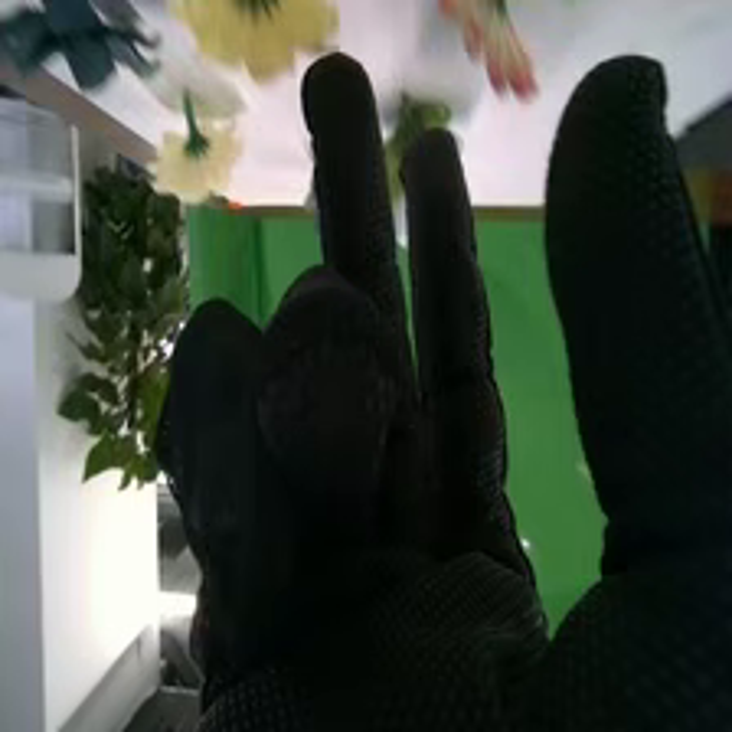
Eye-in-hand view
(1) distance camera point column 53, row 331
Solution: 234.4 cm.
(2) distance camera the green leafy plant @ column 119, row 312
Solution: 255.9 cm.
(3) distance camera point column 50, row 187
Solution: 217.7 cm.
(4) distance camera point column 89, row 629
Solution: 258.8 cm.
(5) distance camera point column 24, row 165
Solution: 213.1 cm.
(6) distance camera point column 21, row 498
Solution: 226.4 cm.
